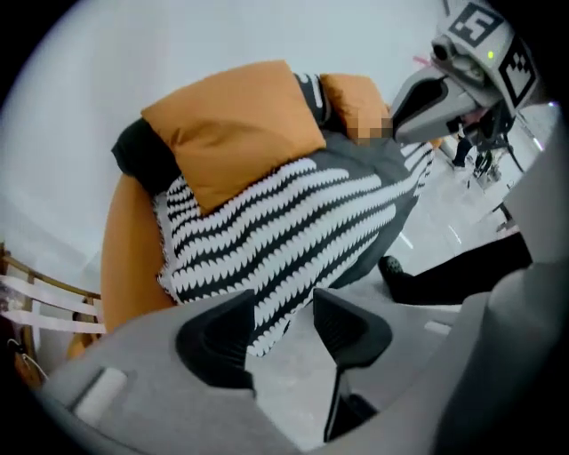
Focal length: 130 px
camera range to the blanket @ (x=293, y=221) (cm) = 33.6
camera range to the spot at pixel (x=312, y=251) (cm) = 30.6
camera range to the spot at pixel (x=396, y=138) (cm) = 61.9
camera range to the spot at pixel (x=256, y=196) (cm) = 37.9
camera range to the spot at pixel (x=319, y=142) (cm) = 49.0
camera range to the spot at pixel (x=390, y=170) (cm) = 47.3
